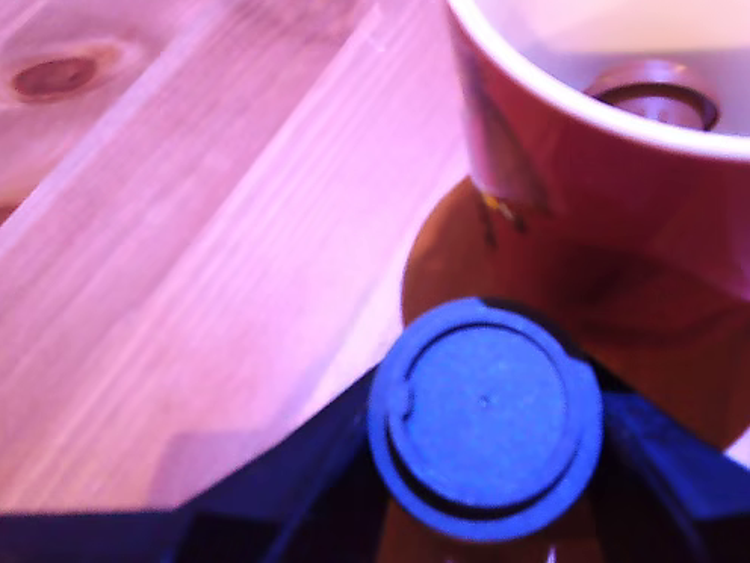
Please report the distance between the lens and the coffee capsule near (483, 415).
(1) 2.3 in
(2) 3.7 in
(2)

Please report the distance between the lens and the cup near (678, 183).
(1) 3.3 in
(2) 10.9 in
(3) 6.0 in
(1)

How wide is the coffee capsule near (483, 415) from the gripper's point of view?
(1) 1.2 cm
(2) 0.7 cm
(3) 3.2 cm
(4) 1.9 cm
(3)

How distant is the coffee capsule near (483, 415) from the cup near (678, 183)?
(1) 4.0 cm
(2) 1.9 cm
(1)

